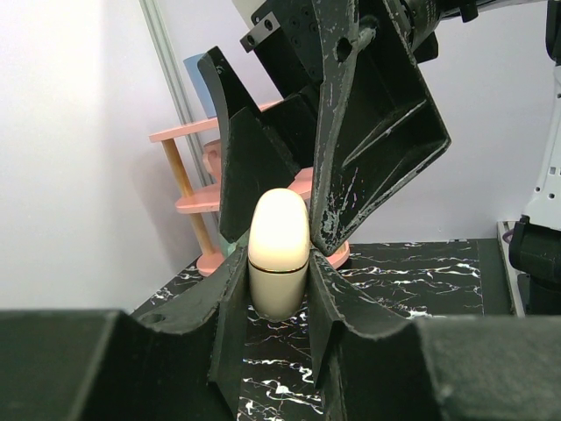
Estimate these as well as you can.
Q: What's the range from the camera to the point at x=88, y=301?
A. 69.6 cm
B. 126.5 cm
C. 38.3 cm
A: A
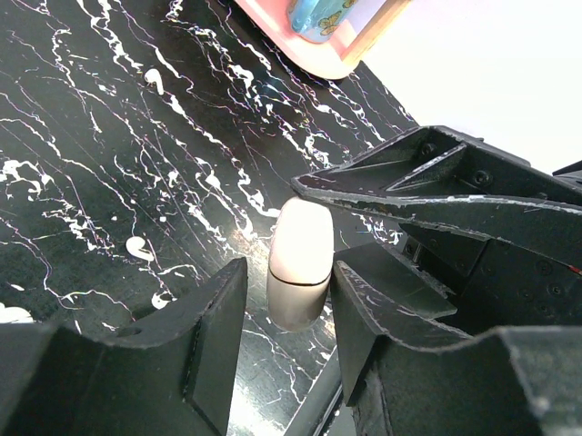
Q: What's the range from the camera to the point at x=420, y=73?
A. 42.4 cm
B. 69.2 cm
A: B
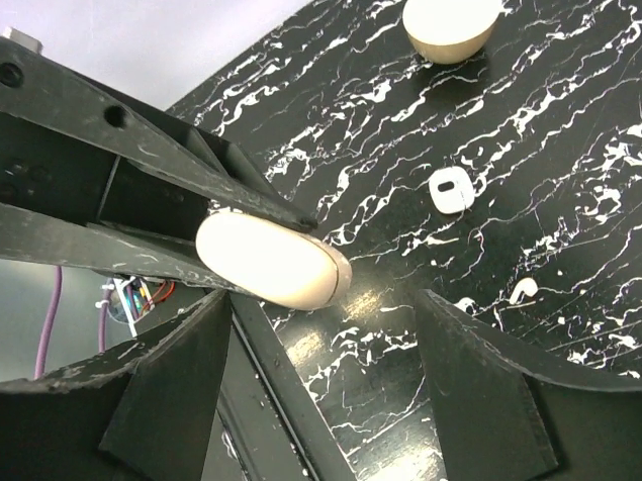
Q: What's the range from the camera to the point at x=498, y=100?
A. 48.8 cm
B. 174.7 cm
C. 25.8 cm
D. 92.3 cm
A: A
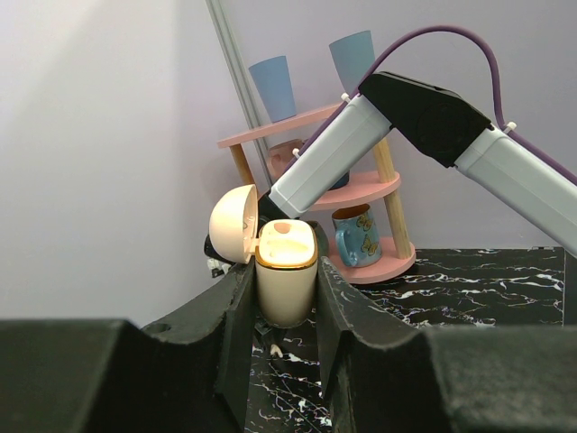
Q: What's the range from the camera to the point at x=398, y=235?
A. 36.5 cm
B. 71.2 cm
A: B
